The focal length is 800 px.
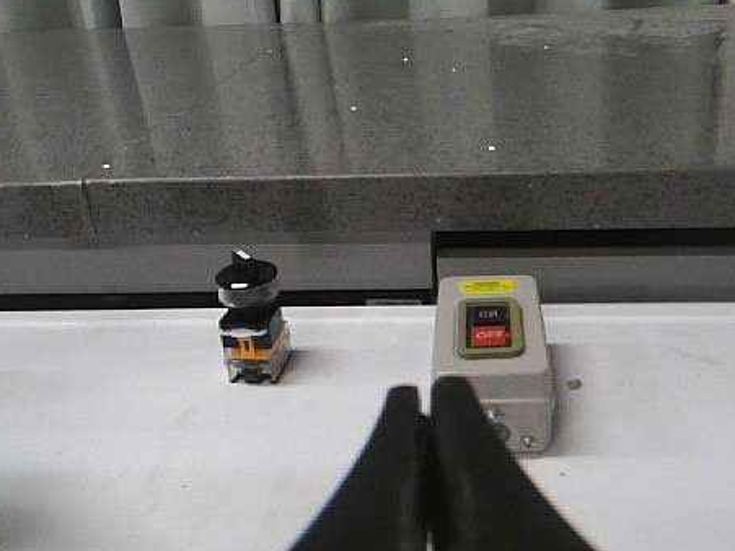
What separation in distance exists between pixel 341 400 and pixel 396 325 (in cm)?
8.3

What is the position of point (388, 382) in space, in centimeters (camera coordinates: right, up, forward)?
(1.2, -6.1, 46.7)

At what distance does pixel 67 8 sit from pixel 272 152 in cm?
75.4

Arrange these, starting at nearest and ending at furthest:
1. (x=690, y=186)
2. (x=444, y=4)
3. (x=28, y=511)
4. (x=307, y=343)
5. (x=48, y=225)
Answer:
(x=28, y=511) < (x=690, y=186) < (x=307, y=343) < (x=48, y=225) < (x=444, y=4)

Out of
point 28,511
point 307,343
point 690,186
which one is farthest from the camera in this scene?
point 307,343

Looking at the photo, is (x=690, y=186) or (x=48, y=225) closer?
(x=690, y=186)

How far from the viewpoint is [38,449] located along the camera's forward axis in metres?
0.443

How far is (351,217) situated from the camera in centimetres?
51.4

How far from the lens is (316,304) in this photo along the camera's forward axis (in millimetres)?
562

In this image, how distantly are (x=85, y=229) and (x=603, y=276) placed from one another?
13.46 inches

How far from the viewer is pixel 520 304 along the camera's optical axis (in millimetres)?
427

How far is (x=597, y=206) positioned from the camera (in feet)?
1.589

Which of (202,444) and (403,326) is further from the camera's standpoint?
(403,326)

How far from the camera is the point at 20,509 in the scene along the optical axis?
1.324ft

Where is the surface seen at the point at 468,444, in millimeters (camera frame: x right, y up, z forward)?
(12, -19, 93)

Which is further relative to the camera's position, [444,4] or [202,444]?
[444,4]

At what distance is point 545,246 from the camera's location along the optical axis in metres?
0.518

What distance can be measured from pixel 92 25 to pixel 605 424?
0.975 m

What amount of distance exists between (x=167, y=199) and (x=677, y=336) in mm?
331

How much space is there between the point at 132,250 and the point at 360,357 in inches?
7.15

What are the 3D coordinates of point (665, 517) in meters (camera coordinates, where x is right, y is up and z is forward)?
(0.131, -0.106, 0.355)

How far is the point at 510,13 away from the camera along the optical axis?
108.2cm

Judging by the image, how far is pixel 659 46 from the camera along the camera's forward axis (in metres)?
0.788
